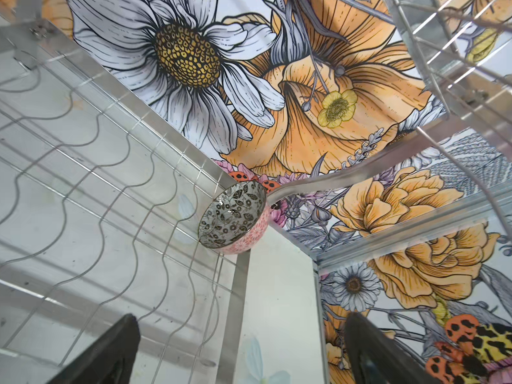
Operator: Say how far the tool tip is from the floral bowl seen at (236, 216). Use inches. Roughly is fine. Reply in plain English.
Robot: The gap between the jaw tips and the floral bowl seen at (236, 216) is about 11 in.
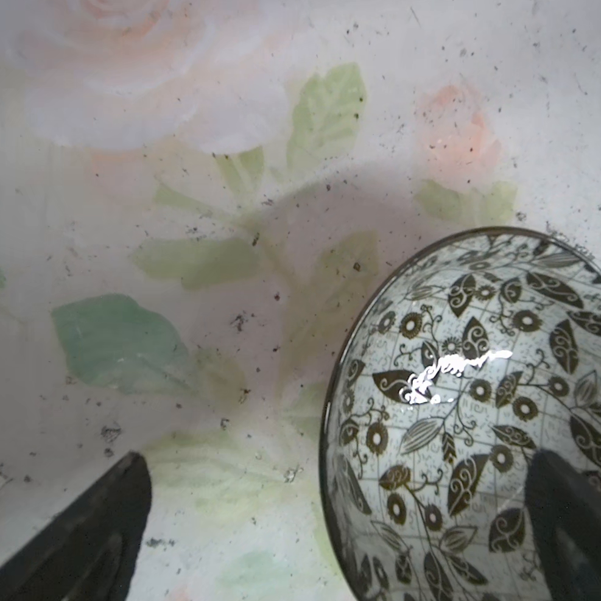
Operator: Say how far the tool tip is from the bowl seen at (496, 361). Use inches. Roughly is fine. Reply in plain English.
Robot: The gap between the jaw tips and the bowl seen at (496, 361) is about 4 in.
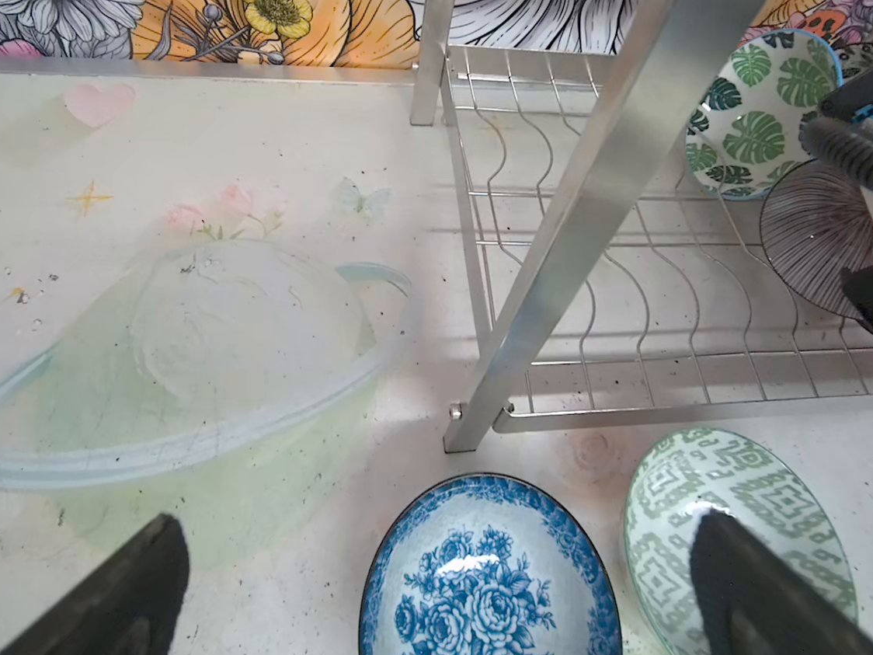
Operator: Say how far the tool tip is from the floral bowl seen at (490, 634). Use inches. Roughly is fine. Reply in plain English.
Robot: The gap between the jaw tips and the floral bowl seen at (490, 634) is about 9 in.
